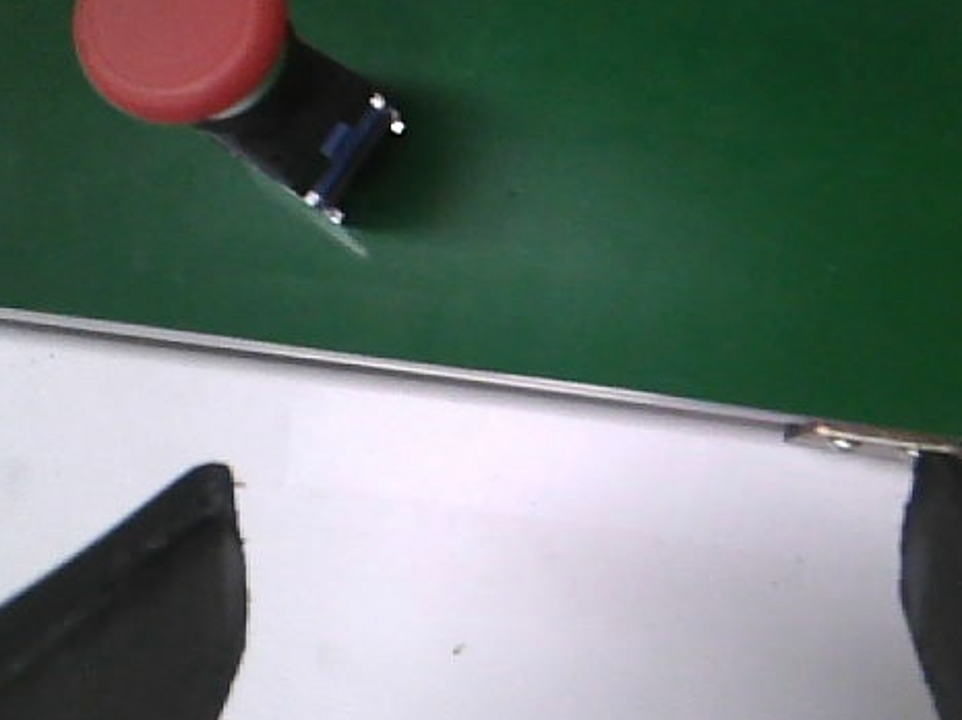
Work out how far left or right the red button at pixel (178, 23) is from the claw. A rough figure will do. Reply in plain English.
I'd say 68 millimetres to the left.
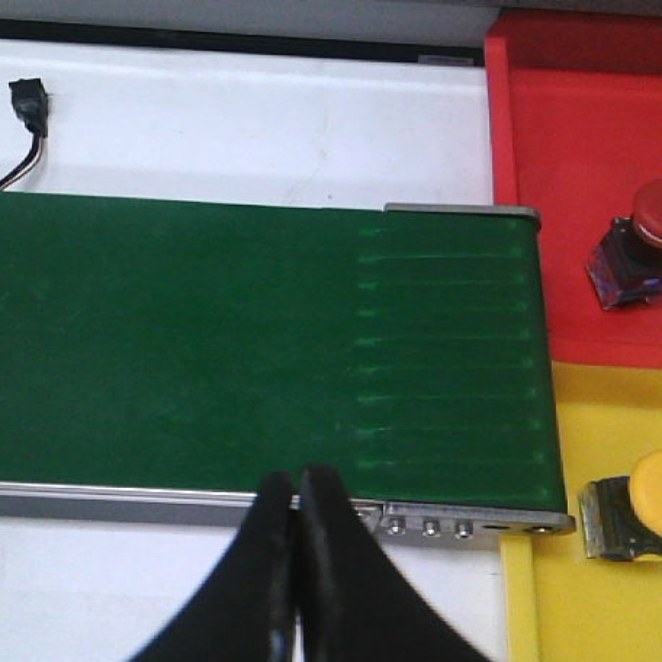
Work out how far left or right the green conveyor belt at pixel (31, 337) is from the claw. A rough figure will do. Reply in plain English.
I'd say 126 millimetres to the left.
